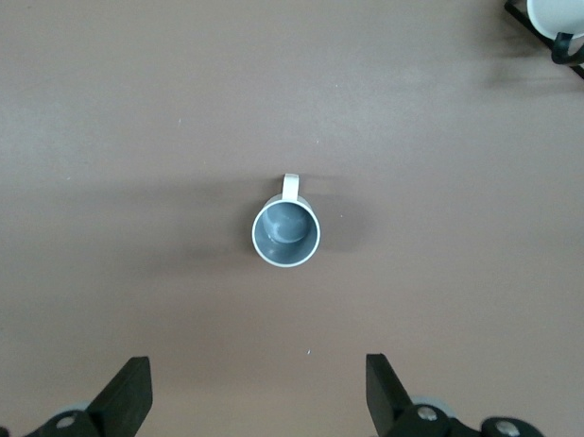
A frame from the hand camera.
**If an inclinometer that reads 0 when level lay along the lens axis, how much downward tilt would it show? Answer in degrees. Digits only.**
78

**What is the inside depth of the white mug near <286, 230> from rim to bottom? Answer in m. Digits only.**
0.079

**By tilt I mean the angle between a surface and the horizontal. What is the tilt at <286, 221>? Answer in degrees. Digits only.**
1

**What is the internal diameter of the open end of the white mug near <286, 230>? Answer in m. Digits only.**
0.082

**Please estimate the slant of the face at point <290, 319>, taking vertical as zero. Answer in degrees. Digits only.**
90

